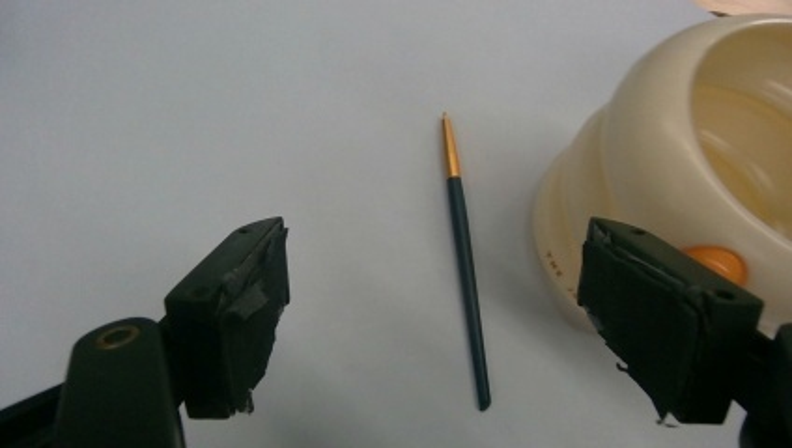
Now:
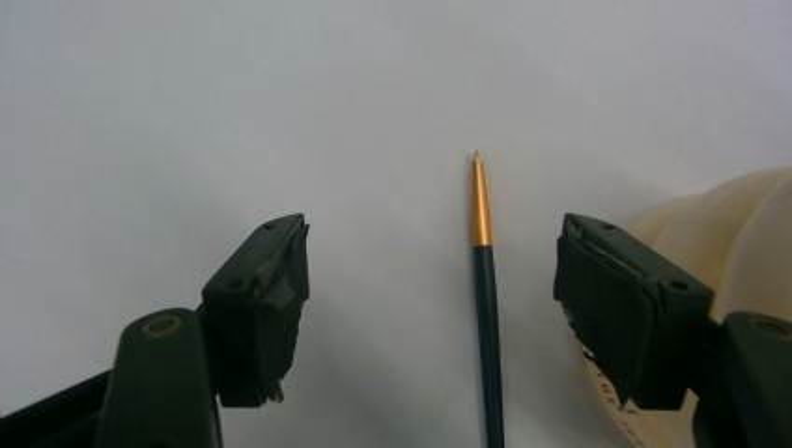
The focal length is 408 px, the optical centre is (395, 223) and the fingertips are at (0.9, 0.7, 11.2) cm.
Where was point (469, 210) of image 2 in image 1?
[441, 153]
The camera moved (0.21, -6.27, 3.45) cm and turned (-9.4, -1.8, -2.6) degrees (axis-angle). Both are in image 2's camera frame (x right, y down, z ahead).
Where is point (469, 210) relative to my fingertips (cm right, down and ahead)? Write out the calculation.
Same point in image 1: (441, 153)
Lens distortion: small
With the camera's turn undone = (441, 153) rotated by (9.4, 1.8, 2.6) degrees = (461, 84)
Shift in y = 84 - 210 = -126 px
Pixels from centre = 84 - 223 = -139 px
Depth = (focal length * move down - pixels from centre * move ahead) / shift = (408 * (-6.27) - (-139) * 3.45) / (-126) = (-2558.16 - (-479.55)) / (-126) = -2078.61 / (-126) = 16.5 cm
Right of the camera = (x - centre x) * depth / focal length = (469 - 395) * 16.5 / 408 = 3.0 cm
Down from the camera = (y - centre y) * depth / focal length = (210 - 223) * 16.5 / 408 = -0.5 cm
Offset = (right, down, depth) - fingertips = (3.0, -0.5, 16.5) - (0.9, 0.7, 11.2) = (2.1, -1.2, 5.3) cm
Between the fingers? no
